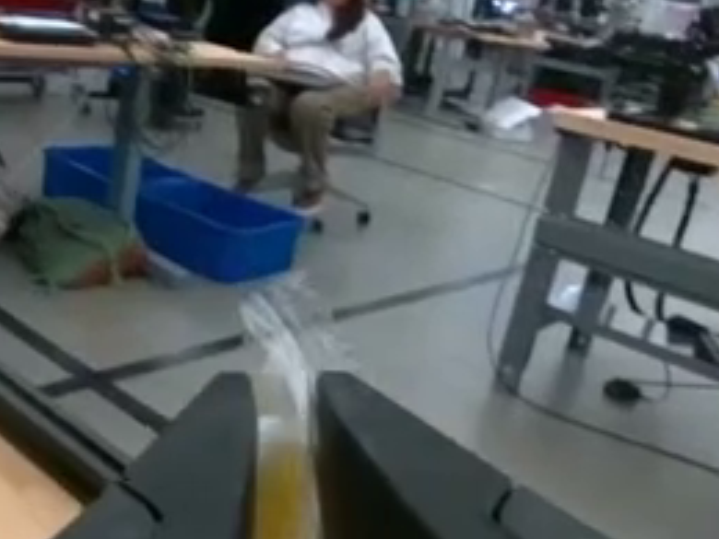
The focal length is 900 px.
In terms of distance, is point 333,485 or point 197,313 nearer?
point 333,485

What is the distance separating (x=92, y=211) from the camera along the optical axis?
9.422 ft

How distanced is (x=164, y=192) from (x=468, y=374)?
1.227 meters

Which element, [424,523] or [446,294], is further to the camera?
[446,294]

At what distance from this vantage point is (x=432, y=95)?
5.945 meters

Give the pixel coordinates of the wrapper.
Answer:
[272,476]

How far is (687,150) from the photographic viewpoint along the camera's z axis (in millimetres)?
2286

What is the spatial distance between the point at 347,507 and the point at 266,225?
3.085 meters

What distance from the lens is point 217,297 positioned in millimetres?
2876

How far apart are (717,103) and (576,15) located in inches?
125.13

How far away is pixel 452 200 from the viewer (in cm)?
483.5

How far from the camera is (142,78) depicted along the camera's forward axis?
110.37 inches

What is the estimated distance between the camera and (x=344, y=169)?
4992 millimetres

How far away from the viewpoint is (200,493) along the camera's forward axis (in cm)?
7.1

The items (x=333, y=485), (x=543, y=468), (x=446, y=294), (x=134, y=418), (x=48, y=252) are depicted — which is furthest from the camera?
(x=446, y=294)

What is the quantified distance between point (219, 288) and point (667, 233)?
4.774 feet

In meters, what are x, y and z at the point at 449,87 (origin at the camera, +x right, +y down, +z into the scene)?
(0.545, -1.175, 5.934)

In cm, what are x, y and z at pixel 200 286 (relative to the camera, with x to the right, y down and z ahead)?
(-53.6, 5.5, 294.4)
